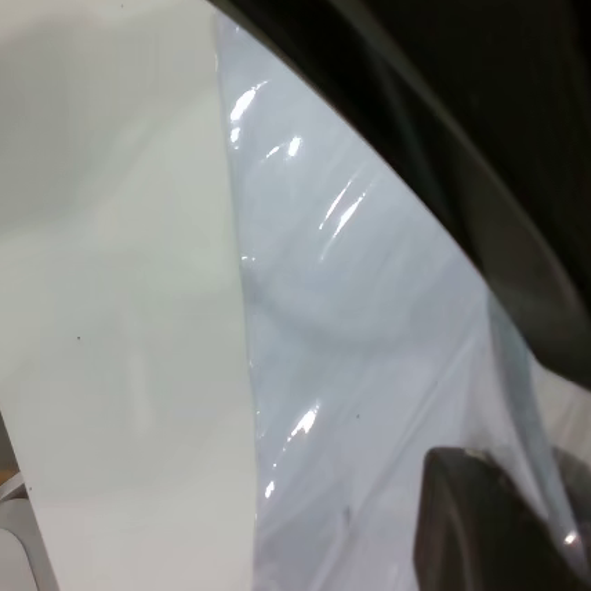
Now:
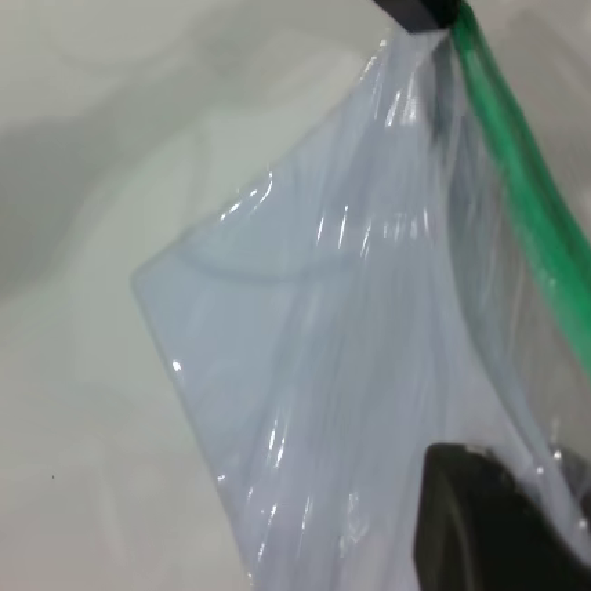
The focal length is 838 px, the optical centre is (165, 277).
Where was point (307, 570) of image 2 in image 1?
[358, 442]
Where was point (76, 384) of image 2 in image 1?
[105, 241]
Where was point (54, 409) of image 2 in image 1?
[81, 267]
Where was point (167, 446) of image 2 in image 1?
[205, 309]
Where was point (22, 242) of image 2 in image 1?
[44, 85]
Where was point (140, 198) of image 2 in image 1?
[177, 35]
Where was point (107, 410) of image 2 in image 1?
[138, 270]
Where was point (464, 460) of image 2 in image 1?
on the gripper
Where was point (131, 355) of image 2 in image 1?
[166, 211]
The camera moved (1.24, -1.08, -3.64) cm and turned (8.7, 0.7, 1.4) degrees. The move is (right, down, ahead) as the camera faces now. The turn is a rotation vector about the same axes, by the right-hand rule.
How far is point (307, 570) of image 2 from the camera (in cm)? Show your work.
Same point in image 1: (358, 442)
Lens distortion: small
With the camera's turn undone = (358, 442) rotated by (-8.7, -0.7, -1.4) degrees = (361, 574)
Shift in x = 361 - 307 = 54 px
Pixels from centre = 361 - 165 = 196 px
Depth = (focal length × move right - pixels from centre × move ahead) / shift = (838 × 1.24 - 196 × (-3.64)) / 54 = (1039.12 - (-713.44)) / 54 = 1752.56 / 54 = 32.5 cm
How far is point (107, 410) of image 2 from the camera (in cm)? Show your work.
Same point in image 1: (138, 270)
Lens distortion: small
With the camera's turn undone = (138, 270) rotated by (-8.7, -0.7, -1.4) degrees = (129, 399)
Shift in x = 129 - 107 = 22 px
Pixels from centre = 129 - 165 = -36 px
Depth = (focal length × move right - pixels from centre × move ahead) / shift = (838 × 1.24 - (-36) × (-3.64)) / 22 = (1039.12 - 131.04) / 22 = 908.08 / 22 = 41.3 cm
